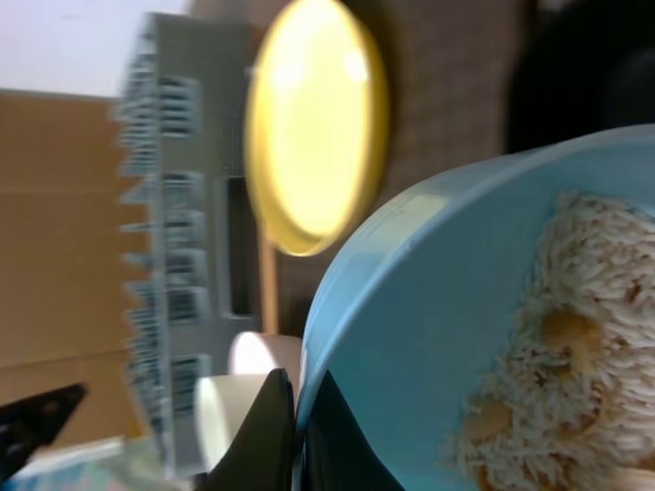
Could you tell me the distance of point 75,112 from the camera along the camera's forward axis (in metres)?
0.984

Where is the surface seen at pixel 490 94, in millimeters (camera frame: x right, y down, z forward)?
(73, -68, 205)

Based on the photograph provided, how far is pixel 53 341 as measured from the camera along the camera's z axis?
94.3cm

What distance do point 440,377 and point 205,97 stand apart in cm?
39.1

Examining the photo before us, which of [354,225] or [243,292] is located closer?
[354,225]

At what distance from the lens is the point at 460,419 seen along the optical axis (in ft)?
0.494

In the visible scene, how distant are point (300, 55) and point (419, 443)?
28.8cm

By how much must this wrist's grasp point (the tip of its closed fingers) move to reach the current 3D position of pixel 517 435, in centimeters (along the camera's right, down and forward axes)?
(7.0, 2.8, 5.6)

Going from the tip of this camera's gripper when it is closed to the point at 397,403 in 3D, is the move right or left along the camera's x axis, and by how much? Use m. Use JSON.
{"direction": "right", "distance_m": 0.030}

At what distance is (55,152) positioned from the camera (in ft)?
3.153

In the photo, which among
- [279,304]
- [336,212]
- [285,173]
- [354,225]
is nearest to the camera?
[354,225]

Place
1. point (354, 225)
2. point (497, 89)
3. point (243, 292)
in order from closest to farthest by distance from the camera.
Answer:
point (497, 89)
point (354, 225)
point (243, 292)

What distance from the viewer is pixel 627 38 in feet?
0.491

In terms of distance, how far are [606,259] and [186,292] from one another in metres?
0.381

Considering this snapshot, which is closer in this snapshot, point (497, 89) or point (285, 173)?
point (497, 89)

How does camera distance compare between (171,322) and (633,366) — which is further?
(171,322)

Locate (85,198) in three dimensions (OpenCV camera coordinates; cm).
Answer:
(-56.5, -11.0, 98.6)

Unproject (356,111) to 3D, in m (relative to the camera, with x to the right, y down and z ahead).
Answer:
(0.018, -0.087, 0.289)

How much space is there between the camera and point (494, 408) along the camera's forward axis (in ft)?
0.496

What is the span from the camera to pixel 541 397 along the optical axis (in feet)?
0.491

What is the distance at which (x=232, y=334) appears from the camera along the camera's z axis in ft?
1.517

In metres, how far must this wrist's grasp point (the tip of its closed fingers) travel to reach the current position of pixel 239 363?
0.303

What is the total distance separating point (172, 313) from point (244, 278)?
3.25 inches

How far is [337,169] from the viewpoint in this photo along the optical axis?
314mm

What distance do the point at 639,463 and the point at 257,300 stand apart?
0.361 m

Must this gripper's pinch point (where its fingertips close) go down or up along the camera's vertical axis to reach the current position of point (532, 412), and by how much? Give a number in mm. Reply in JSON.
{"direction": "down", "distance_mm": 20}

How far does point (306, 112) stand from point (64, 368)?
36.33 inches
